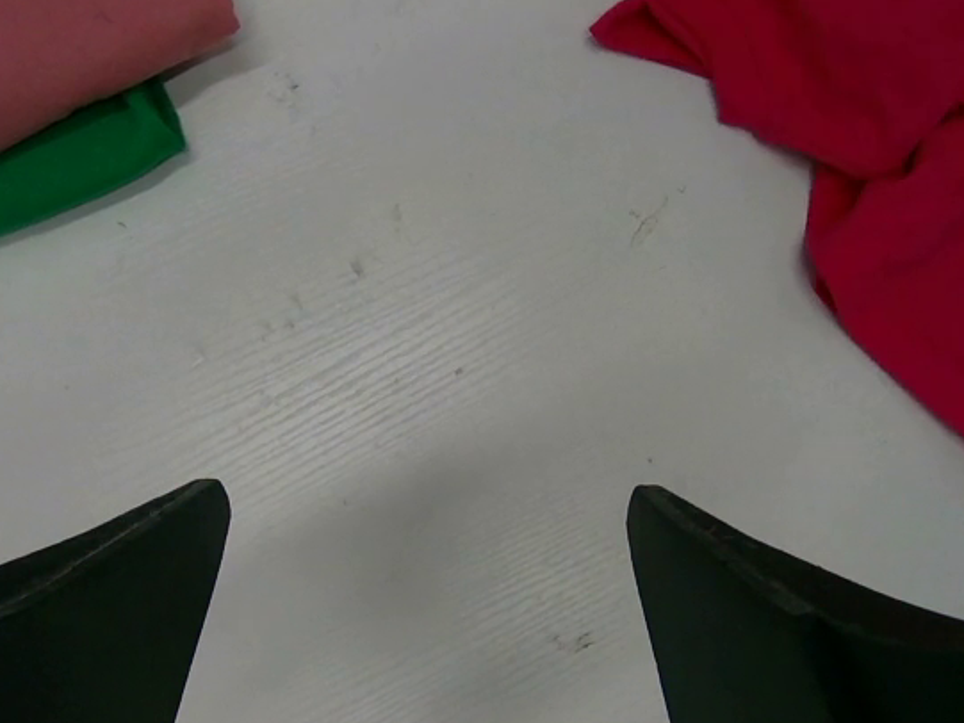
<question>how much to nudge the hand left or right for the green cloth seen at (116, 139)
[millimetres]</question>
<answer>left: 130 millimetres</answer>
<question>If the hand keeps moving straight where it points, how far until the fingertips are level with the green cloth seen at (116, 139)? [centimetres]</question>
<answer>~18.0 centimetres</answer>
